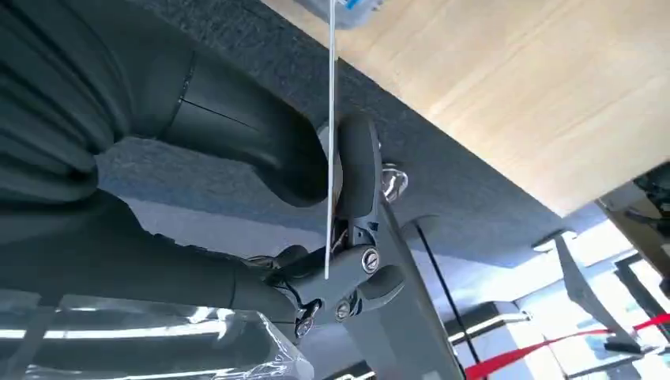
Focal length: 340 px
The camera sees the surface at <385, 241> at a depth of 1.172 meters.
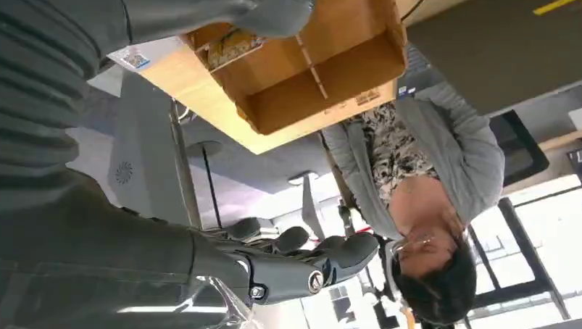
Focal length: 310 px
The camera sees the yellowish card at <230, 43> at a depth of 0.279 meters.
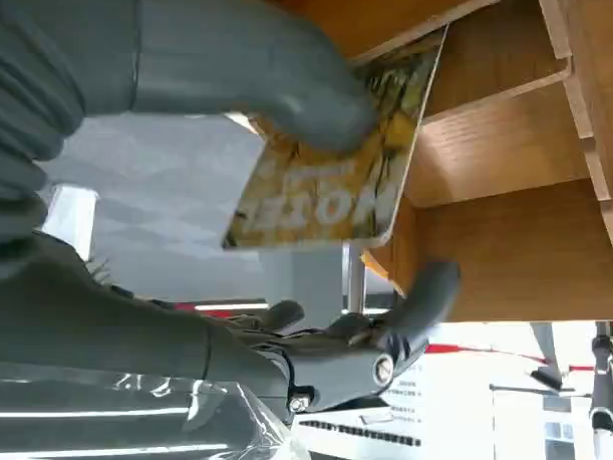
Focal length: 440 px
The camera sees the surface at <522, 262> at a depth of 0.189 meters.
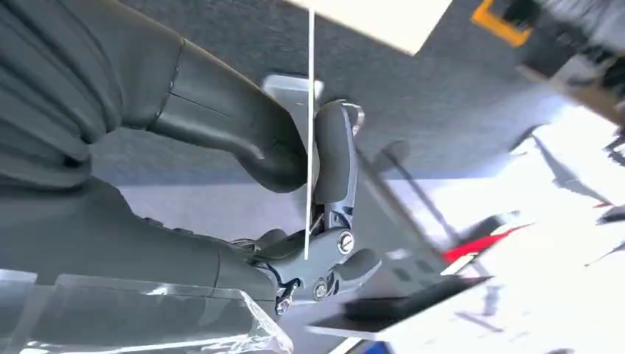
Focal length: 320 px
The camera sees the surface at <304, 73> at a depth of 1.382 meters.
